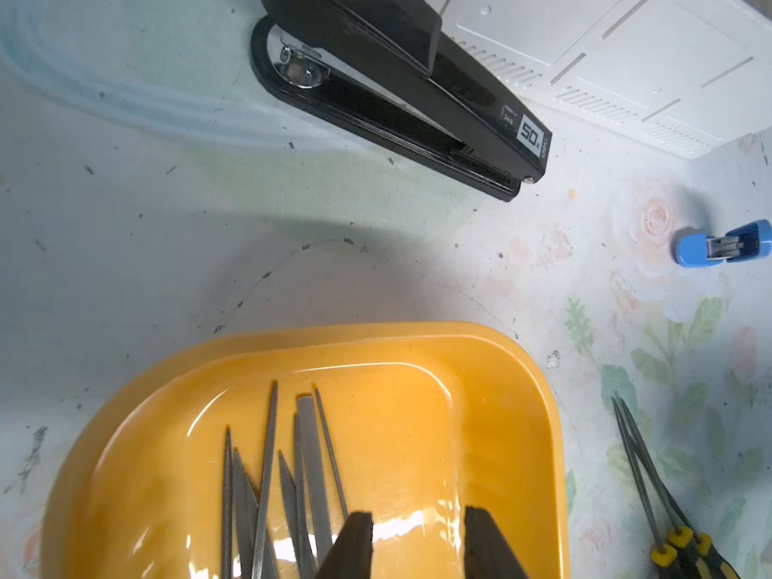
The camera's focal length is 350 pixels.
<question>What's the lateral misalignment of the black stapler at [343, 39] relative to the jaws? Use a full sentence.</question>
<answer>Compared with the fingertips, the black stapler sits off to the side by 2.8 centimetres to the left.</answer>
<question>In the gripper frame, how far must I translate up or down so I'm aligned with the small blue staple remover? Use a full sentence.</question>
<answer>From the hand camera's perspective, the small blue staple remover is offset from the gripper centerline by 1.6 centimetres up.</answer>
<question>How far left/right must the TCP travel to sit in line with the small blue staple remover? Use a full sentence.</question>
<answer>In the left-right direction, the small blue staple remover is displaced from the claw by 24.4 centimetres to the right.</answer>
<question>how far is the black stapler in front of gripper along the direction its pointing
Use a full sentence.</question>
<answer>Only counting the approach direction, the black stapler is forward of the fingertip plane by 9.6 centimetres.</answer>
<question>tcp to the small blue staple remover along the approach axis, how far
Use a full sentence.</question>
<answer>Depth-wise, along the approach, the small blue staple remover lies in front of the fingers by 19.2 centimetres.</answer>
